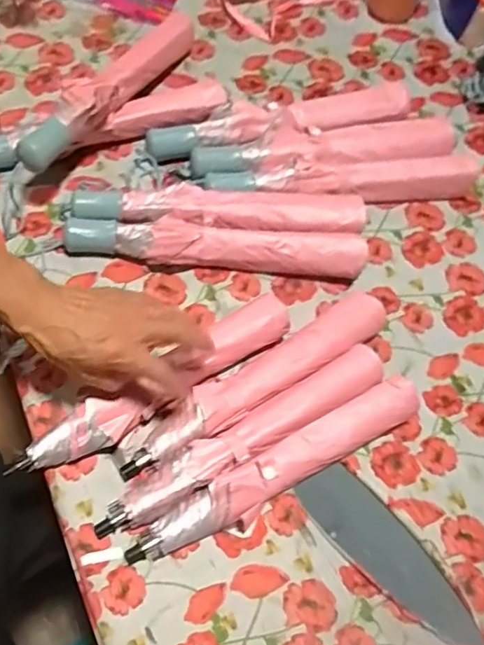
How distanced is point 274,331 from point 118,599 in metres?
0.315

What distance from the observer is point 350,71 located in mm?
901

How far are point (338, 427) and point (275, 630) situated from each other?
0.203 m

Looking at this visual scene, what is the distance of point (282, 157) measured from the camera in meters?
0.733

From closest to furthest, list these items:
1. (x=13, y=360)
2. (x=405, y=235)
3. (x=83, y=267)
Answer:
(x=13, y=360) < (x=83, y=267) < (x=405, y=235)

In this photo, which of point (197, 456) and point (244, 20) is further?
point (244, 20)

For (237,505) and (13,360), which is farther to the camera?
(13,360)

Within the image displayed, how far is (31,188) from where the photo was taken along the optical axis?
67.4 cm

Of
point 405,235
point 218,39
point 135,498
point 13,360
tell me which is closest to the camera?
point 135,498

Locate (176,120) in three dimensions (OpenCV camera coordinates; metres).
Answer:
(-0.090, -0.257, 0.739)

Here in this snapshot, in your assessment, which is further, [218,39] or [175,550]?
[218,39]

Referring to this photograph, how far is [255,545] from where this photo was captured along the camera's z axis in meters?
0.518

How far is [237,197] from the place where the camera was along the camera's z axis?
68.2 centimetres

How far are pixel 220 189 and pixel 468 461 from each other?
1.378 feet

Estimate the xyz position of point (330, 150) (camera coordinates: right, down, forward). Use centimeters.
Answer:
(10.5, -21.3, 75.7)

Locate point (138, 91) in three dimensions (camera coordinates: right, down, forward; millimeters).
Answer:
(-143, -301, 754)

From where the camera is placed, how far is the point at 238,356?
23.29 inches

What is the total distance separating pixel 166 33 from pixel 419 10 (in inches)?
17.68

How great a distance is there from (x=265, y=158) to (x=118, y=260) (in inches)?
9.26

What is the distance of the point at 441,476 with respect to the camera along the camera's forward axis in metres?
0.599

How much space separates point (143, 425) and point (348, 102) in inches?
20.34

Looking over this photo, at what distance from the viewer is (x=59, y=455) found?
0.496 metres

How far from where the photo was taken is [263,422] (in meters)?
0.546
